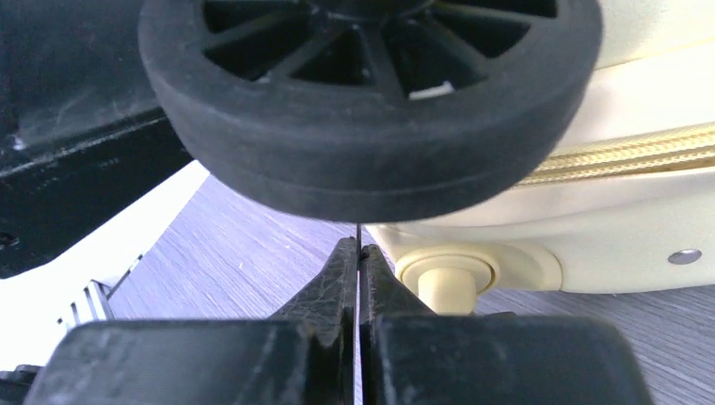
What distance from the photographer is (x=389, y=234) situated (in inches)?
6.85

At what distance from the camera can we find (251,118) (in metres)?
0.038

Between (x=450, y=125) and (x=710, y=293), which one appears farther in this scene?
(x=710, y=293)

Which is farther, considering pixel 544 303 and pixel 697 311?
pixel 544 303

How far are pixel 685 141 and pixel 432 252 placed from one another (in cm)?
9.7

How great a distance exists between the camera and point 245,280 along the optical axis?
452 mm

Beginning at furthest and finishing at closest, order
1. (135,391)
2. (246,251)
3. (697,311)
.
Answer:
(246,251) > (697,311) > (135,391)

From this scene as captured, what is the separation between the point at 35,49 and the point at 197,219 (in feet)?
1.791

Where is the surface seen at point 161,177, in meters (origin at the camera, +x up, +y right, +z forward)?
(0.004, -0.032, 0.068)

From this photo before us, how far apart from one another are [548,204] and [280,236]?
1.187 ft

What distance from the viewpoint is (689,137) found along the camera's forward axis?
0.098 m

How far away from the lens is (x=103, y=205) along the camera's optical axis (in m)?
0.067

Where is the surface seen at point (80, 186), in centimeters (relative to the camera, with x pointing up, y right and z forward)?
(0.2, -4.2, 6.2)

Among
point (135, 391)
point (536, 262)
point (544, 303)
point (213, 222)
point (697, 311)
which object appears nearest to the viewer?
point (135, 391)

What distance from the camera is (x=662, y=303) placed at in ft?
0.753

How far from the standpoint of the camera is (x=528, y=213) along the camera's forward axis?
135mm

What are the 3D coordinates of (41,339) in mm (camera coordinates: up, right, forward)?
(-214, -493, 640)

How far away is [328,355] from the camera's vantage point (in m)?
0.044

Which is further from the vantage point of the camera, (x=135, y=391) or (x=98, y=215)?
(x=98, y=215)

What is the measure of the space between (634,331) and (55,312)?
769 millimetres

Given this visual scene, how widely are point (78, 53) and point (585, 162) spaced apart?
0.119 m

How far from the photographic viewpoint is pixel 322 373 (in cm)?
4.5
